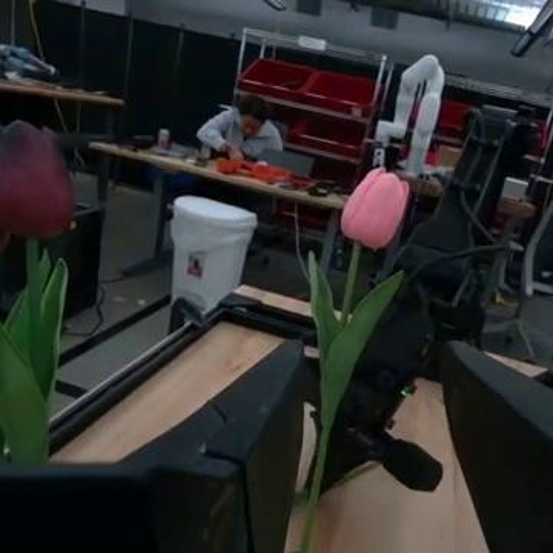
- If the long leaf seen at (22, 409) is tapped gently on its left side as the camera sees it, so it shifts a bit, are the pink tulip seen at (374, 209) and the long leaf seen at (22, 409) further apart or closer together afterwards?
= closer together
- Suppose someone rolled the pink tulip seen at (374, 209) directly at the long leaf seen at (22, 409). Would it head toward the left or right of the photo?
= left
